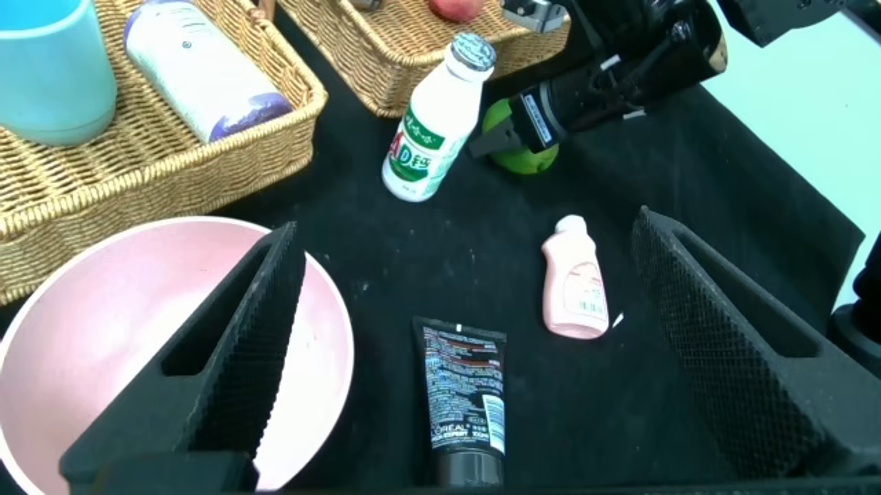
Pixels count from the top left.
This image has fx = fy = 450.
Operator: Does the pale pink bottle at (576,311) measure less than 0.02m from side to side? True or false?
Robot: false
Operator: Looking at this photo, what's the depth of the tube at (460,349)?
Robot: approx. 0.318m
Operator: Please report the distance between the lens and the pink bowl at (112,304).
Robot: approx. 0.234m
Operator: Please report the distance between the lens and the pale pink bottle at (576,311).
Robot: approx. 0.354m
